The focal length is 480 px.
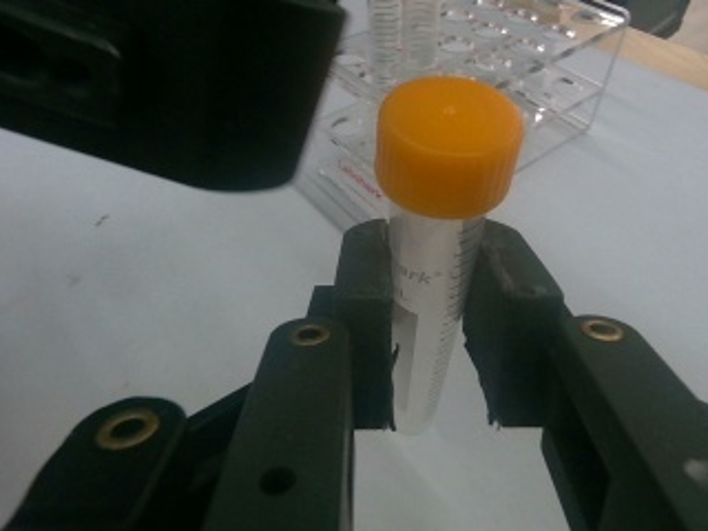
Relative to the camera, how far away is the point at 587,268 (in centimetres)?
22.5

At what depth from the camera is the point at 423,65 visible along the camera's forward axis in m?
0.221

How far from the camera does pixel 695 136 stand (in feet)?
0.939

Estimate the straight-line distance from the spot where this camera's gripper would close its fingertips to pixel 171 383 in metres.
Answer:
0.136

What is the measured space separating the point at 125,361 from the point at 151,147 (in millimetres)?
186

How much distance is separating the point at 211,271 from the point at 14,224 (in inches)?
4.65

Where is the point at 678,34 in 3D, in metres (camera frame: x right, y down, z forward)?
(1.273, -0.911, 1.778)

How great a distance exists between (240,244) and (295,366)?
194 millimetres

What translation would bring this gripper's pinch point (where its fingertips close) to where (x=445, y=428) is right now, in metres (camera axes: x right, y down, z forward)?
(0.017, 0.056, 0.070)

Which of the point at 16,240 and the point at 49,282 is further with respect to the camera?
the point at 16,240

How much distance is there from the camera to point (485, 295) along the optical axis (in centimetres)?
8.2

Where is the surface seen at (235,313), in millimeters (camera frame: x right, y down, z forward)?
(-53, 22, 223)

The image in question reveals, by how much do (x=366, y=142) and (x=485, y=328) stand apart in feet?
0.564

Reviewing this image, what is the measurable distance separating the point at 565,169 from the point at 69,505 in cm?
28.2

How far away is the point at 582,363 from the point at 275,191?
232 mm

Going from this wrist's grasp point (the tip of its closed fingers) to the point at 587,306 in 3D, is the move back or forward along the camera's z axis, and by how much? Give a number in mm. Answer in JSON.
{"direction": "forward", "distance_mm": 100}

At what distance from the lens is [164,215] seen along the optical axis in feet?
0.880

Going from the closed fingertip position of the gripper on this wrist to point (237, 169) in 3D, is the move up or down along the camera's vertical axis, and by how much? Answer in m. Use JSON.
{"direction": "up", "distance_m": 0.017}

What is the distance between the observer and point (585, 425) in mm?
60

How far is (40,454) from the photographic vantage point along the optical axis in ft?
0.617

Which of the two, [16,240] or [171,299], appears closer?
[171,299]

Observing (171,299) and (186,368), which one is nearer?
(186,368)

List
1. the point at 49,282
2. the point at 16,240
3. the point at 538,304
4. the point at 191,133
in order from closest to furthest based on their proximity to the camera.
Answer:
the point at 191,133 < the point at 538,304 < the point at 49,282 < the point at 16,240

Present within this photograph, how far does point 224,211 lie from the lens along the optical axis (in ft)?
0.879

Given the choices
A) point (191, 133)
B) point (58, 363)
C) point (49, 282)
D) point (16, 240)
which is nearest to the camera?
point (191, 133)

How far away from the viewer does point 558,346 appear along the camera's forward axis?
72 mm

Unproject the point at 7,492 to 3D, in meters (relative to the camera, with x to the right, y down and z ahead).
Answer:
(-0.122, 0.081, 0.180)
